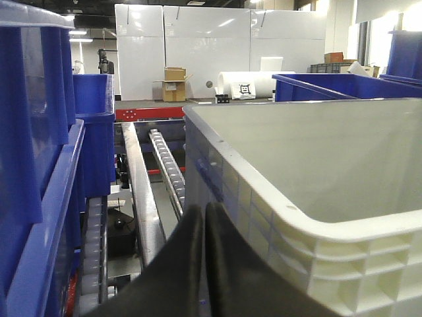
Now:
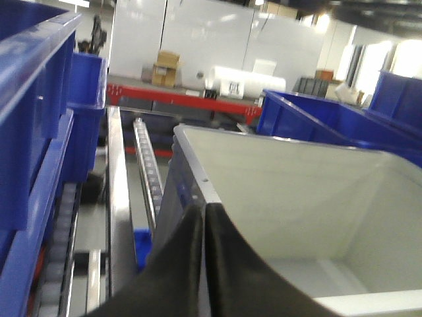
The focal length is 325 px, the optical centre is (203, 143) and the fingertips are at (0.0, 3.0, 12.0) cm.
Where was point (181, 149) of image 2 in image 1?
[192, 123]
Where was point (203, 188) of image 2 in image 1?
[219, 147]
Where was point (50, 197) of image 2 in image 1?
[65, 193]
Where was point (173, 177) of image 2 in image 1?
[190, 157]
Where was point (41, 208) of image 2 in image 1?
[57, 204]
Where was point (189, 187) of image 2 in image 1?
[206, 156]
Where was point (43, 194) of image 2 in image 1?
[58, 191]
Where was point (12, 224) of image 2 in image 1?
[26, 216]
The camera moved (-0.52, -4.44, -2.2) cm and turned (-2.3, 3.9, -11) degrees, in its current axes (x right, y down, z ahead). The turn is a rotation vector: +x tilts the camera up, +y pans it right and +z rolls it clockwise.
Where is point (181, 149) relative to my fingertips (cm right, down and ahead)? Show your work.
In image 1: (192, 123)
Lens distortion: small
Corrected for the turn = (192, 123) rotated by (2.3, -3.9, 11) degrees = (175, 106)
Shift in y = 106 - 149 = -43 px
Pixels from centre = 106 - 143 = -37 px
Depth = (focal length × move down - pixels from centre × move ahead) / shift = (325 × (-4.44) - (-37) × (-2.2)) / (-43) = (-1443 - 81.4) / (-43) = -1524.4 / (-43) = 35.5 cm
Right of the camera = (x - centre x) × depth / focal length = (181 - 203) × 35.5 / 325 = -2.4 cm
Down from the camera = (y - centre y) × depth / focal length = (149 - 143) × 35.5 / 325 = 0.7 cm
From the fingertips = (right, down, depth) - fingertips = (-2.4, 0.7, 35.5) - (0.0, 3.0, 12.0) = (-2.4, -2.3, 23.5) cm
Between the fingers? no
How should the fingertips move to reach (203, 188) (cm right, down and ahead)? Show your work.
In image 1: (219, 147)
Lens distortion: small
Corrected for the turn = (219, 147) rotated by (2.3, -3.9, 11) degrees = (197, 135)
Shift in y = 135 - 188 = -53 px
Pixels from centre = 135 - 143 = -8 px
Depth = (focal length × move down - pixels from centre × move ahead) / shift = (325 × (-4.44) - (-8) × (-2.2)) / (-53) = (-1443 - 17.6) / (-53) = -1460.6 / (-53) = 27.6 cm
Right of the camera = (x - centre x) × depth / focal length = (203 - 203) × 27.6 / 325 = 0.0 cm
Down from the camera = (y - centre y) × depth / focal length = (188 - 143) × 27.6 / 325 = 3.8 cm
From the fingertips = (right, down, depth) - fingertips = (0.0, 3.8, 27.6) - (0.0, 3.0, 12.0) = (0.0, 0.8, 15.6) cm
Between the fingers? no
